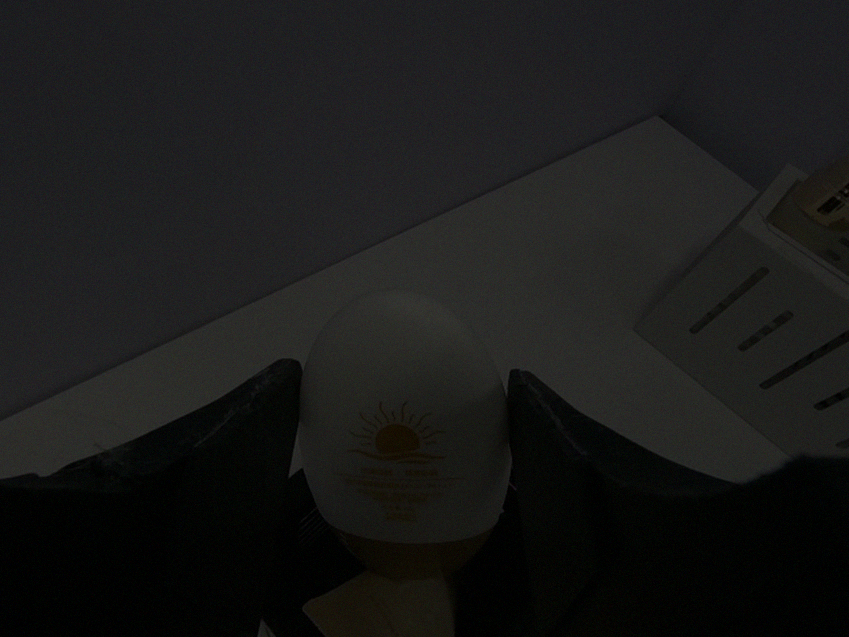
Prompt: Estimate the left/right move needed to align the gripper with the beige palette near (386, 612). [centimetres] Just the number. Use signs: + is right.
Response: -0.5

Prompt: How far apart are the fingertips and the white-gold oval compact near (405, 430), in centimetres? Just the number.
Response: 1.9

